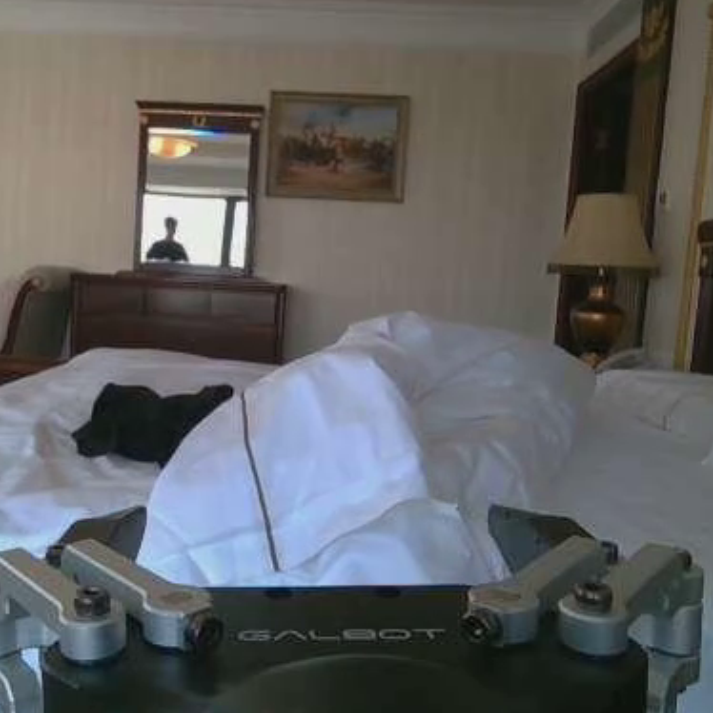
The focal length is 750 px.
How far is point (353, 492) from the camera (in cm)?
73.6
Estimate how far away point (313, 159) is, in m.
4.277
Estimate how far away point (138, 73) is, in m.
4.300
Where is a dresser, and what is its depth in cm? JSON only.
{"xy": [204, 315], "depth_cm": 391.5}
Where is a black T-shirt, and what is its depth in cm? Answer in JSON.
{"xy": [166, 248], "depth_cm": 434.3}
